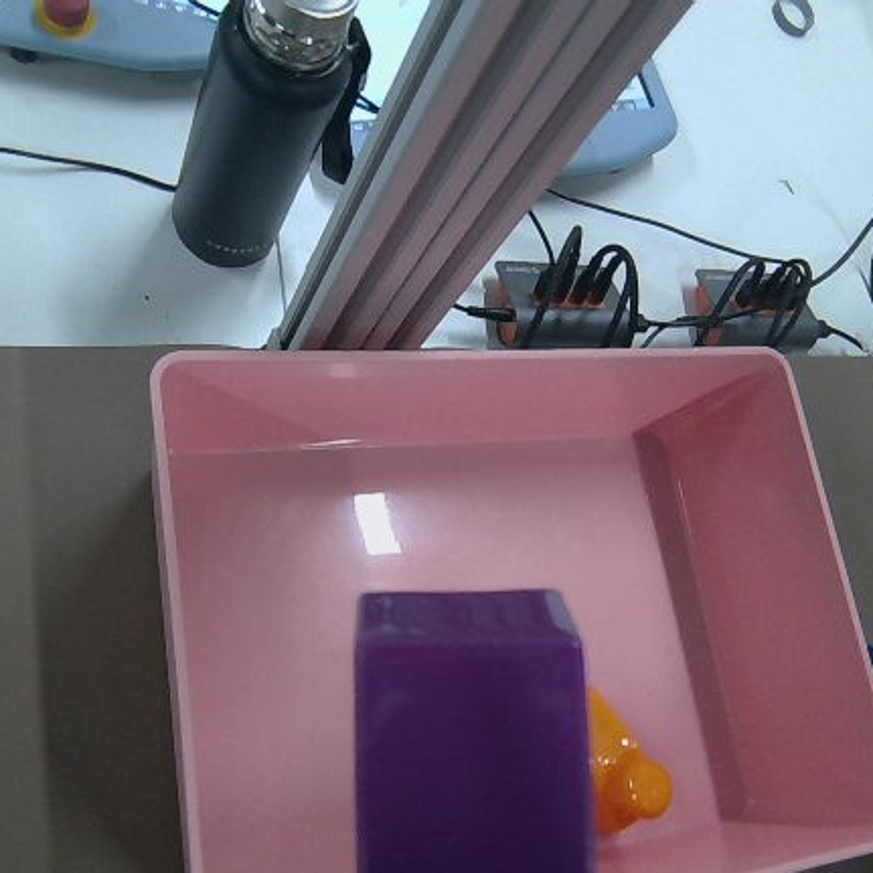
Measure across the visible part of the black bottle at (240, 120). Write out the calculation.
Actual size: about 6.8 cm
Opposite edges: (197, 109), (318, 141)
Size in pixels = sqrt((318 - 197)^2 + (141 - 109)^2) = 125 px
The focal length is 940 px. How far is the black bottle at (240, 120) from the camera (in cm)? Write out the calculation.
Distance = focal length * actual size / size in pixels = 940 * 6.8 / 125 = 51.1 cm
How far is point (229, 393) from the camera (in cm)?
41.3
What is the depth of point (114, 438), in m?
0.464
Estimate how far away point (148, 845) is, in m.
0.415
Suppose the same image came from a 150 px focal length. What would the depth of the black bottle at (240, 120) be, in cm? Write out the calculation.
Distance = focal length * actual size / size in pixels = 150 * 6.8 / 125 = 8.2 cm
